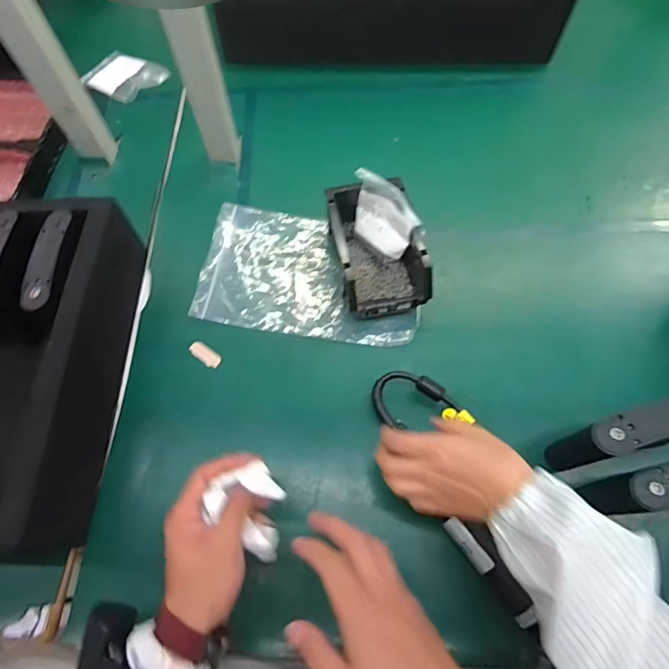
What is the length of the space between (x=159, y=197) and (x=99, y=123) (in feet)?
0.460

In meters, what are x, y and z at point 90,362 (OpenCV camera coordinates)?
(-0.264, 0.028, 0.483)

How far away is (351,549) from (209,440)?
8.84 inches

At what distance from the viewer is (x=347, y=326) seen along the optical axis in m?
0.579

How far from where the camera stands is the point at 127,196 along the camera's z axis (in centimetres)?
68.0

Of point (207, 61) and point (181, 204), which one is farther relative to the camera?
point (181, 204)

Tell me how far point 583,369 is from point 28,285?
25.29 inches

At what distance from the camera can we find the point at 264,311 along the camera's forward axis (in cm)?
58.5

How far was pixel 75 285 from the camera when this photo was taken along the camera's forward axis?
471mm

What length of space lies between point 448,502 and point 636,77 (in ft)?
2.669

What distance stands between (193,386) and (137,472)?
108mm

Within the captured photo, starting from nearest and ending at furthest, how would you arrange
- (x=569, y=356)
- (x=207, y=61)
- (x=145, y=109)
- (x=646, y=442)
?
(x=646, y=442) → (x=207, y=61) → (x=569, y=356) → (x=145, y=109)

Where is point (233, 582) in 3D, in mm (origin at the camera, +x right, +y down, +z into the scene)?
(-82, 192, 381)

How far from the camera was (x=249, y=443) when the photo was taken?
1.764 feet

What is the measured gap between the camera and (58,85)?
1.823ft

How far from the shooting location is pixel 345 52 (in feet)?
2.522

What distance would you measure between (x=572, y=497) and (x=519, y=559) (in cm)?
6.1

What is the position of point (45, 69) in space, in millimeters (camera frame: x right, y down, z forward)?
(-371, -339, 532)

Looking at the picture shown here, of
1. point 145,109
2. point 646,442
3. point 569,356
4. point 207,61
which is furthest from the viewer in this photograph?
point 145,109

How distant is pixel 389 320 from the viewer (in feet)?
1.917

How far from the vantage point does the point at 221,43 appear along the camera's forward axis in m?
0.740

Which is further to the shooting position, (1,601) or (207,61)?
(207,61)

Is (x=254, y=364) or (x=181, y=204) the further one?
(x=181, y=204)
